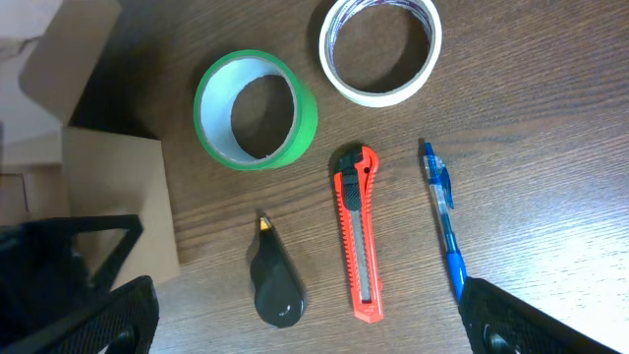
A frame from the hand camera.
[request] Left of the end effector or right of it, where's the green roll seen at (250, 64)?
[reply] left
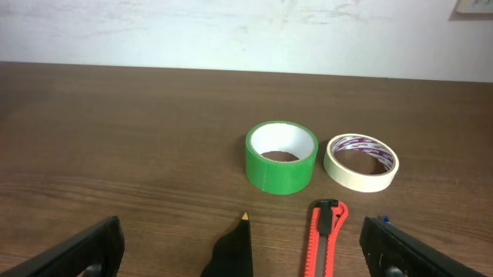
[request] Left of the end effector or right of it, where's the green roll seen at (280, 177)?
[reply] right
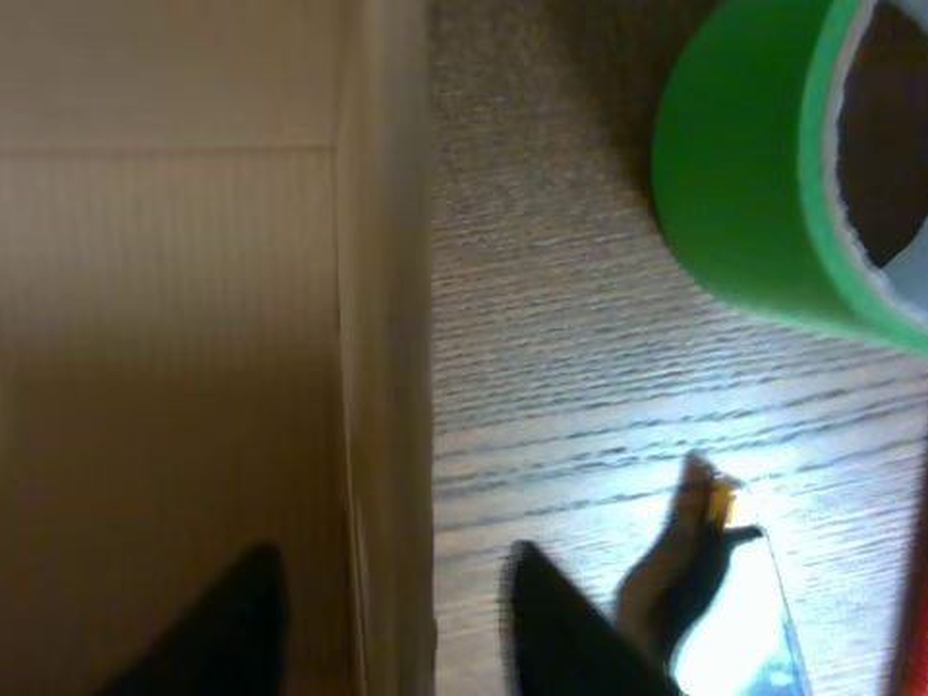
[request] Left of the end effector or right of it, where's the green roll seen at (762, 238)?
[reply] right
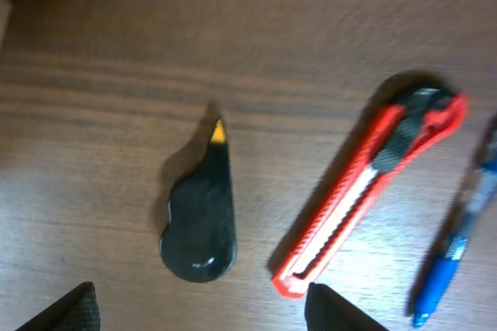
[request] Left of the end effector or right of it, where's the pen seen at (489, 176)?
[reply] right
